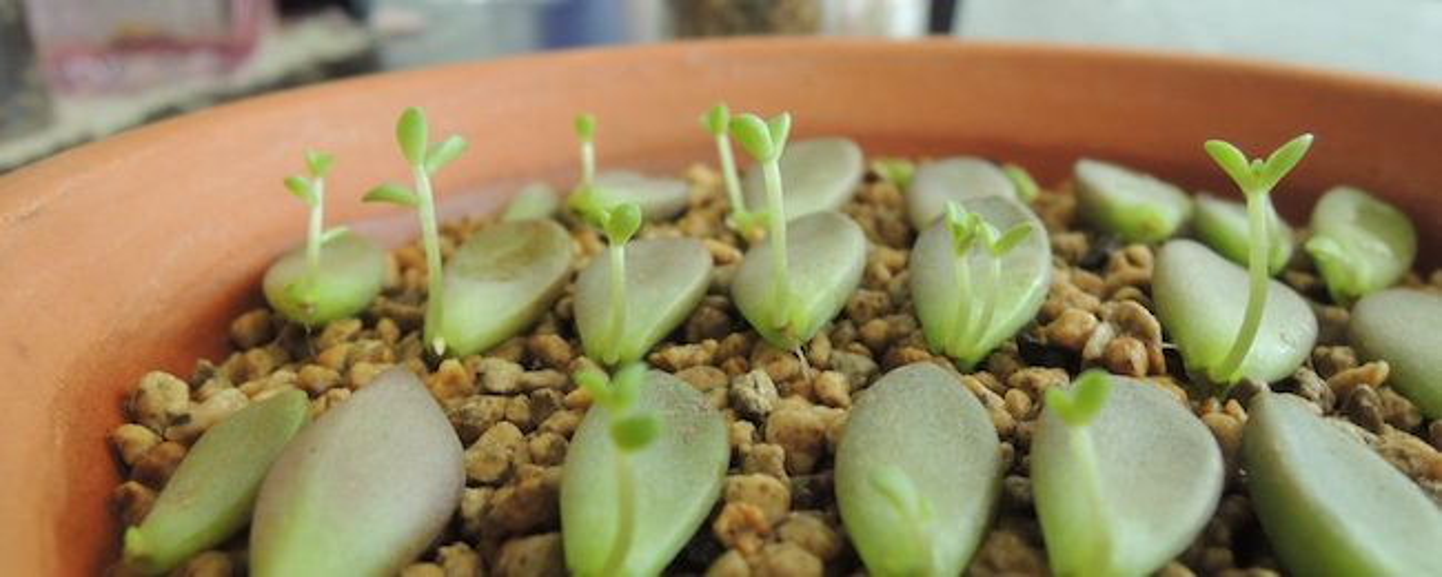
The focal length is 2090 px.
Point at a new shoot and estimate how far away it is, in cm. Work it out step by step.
Pixel: (1256, 236)
Edges: (1239, 380), (1276, 149)
Span in pixels = √((1276 - 1239)² + (380 - 149)²) = 234 px
True span ≈ 2.0 cm
Distance = focal length · true span / span in pixels = 2090 · 2.0 / 234 = 17.9 cm
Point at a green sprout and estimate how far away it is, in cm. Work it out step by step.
Pixel: (424, 205)
Edges: (413, 107), (438, 353)
Span in pixels = √((438 - 413)² + (353 - 107)²) = 247 px
True span ≈ 2.3 cm
Distance = focal length · true span / span in pixels = 2090 · 2.3 / 247 = 19.5 cm
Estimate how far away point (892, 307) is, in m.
0.204
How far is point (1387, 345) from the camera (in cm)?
19.4
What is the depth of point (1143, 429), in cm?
17.1
